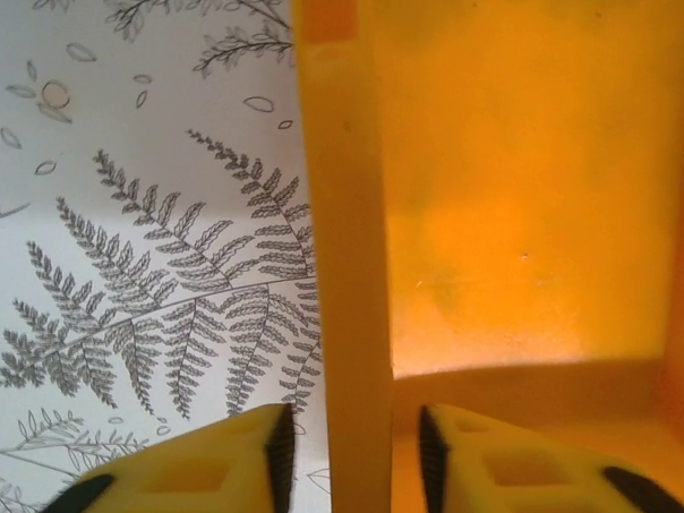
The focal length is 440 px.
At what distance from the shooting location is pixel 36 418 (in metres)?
0.16

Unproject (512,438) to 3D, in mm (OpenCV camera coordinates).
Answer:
(28, 30, 71)

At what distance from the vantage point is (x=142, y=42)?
4.91 inches

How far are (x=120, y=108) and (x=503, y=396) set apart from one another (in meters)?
0.15

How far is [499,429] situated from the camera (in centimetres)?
7.5

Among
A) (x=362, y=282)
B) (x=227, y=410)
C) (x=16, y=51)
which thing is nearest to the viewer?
(x=362, y=282)

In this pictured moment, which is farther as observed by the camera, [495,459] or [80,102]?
[80,102]

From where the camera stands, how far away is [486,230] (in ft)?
0.44

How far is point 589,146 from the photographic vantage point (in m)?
0.13

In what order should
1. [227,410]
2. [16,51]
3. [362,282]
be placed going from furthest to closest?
[227,410], [16,51], [362,282]

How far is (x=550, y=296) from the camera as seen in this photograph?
140mm

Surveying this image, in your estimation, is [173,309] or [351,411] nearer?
[351,411]

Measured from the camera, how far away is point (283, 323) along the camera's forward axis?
14.6 cm

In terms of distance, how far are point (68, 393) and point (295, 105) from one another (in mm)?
125

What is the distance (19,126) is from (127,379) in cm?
8.6

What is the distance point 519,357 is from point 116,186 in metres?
0.14

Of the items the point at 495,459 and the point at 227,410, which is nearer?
the point at 495,459

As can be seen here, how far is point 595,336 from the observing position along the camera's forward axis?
0.14 m

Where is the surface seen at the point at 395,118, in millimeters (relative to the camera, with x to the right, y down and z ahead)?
(15, -39, 126)

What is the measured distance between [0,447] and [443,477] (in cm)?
16.8

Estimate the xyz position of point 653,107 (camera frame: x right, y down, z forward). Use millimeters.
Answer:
(90, -43, 125)

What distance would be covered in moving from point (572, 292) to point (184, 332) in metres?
0.13

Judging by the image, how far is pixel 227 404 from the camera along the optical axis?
0.15 metres
